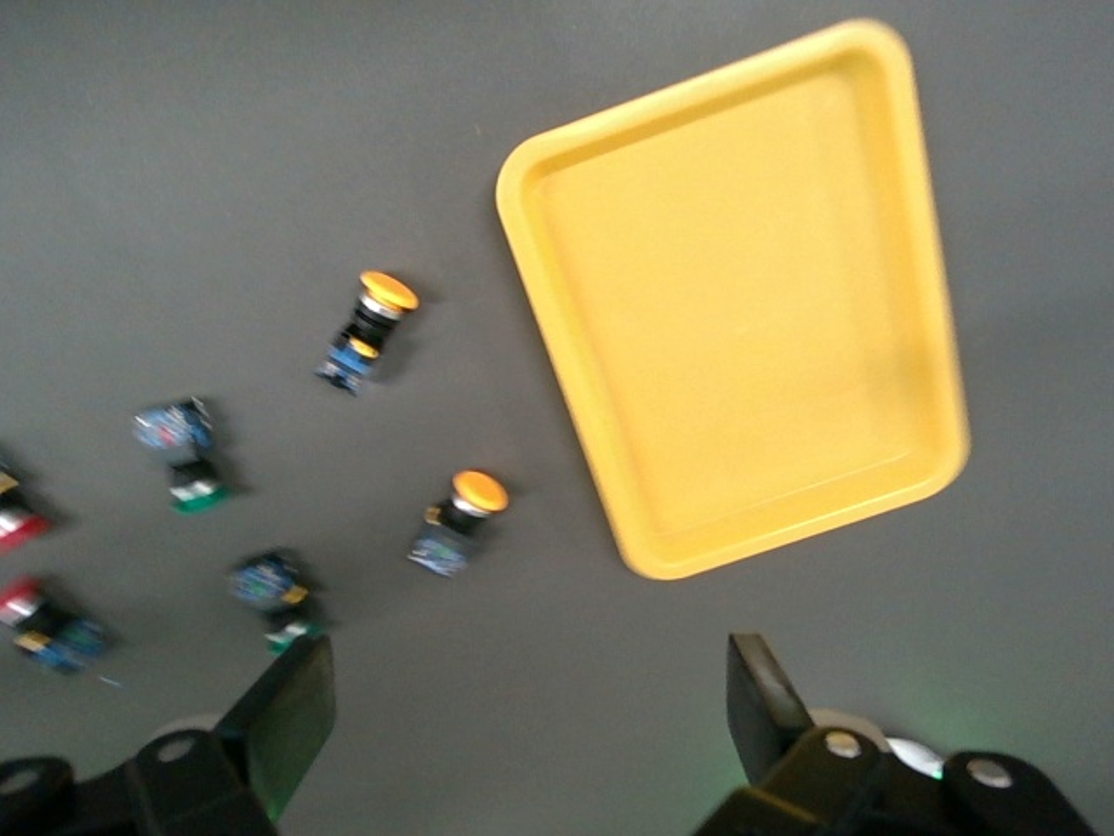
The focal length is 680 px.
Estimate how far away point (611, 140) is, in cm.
42.4
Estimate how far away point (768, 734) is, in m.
0.117
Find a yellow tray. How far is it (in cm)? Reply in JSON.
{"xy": [738, 296], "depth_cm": 47.5}
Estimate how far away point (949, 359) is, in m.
0.477
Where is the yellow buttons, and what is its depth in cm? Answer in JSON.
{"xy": [369, 323], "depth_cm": 44.3}
